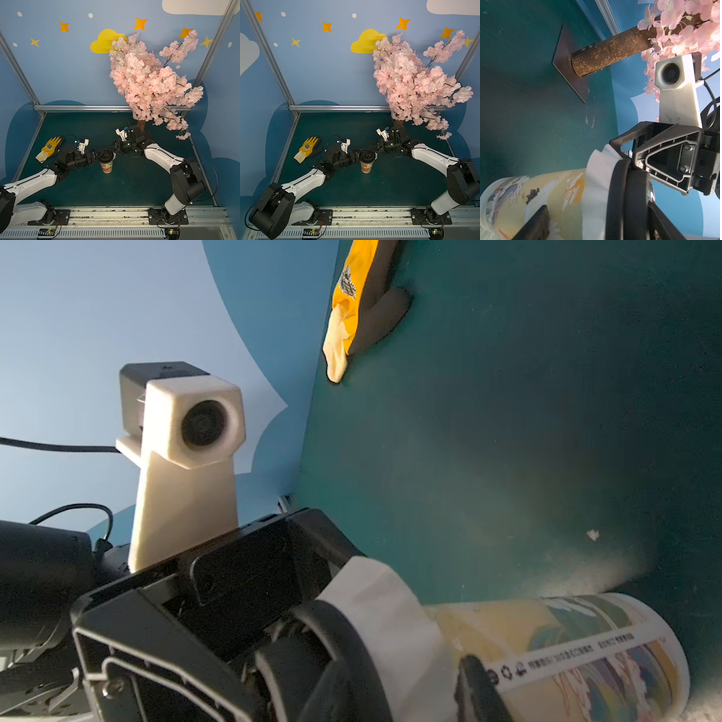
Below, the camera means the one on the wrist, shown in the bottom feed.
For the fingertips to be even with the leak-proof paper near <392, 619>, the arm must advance 0.6 inches.
